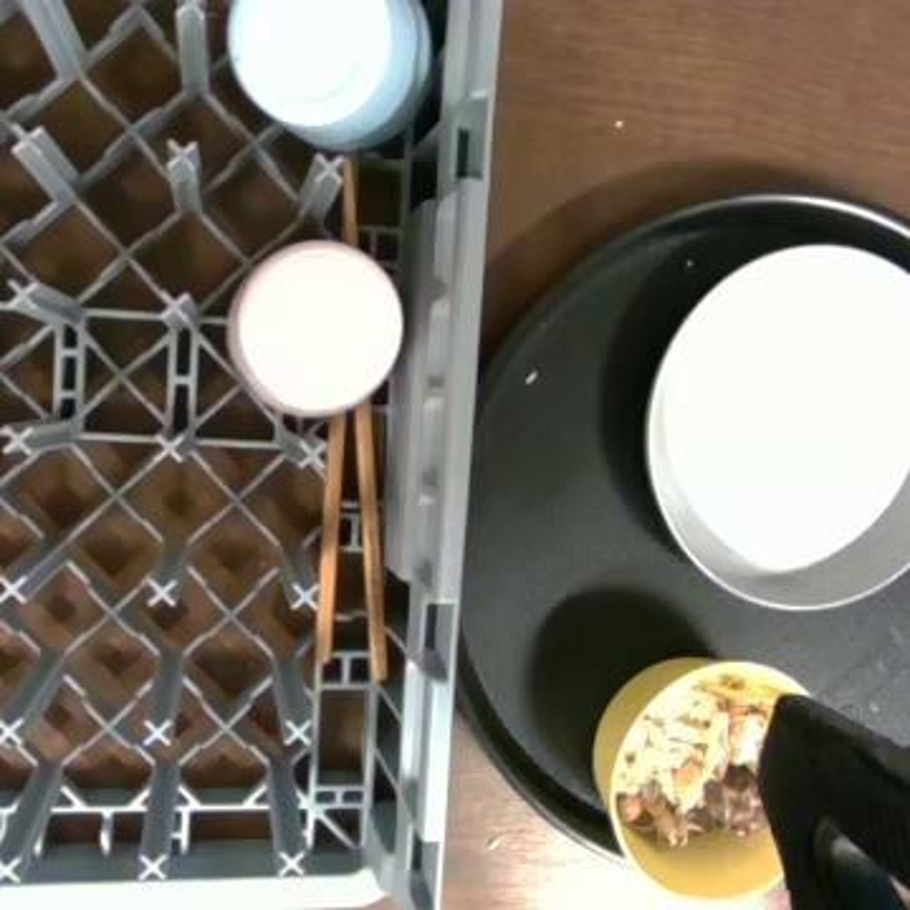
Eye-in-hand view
Suppose the gripper slides to the right. Is it moving toward the yellow bowl at pixel (721, 868)?
a. Yes b. No
Answer:
a
Keeping the light blue cup still, would the gripper need to go left to be in line with it?
a. No b. Yes
Answer:
b
To get to the yellow bowl at pixel (721, 868), does the light blue cup need to travel up or down in the frame?
a. up b. down
Answer:
b
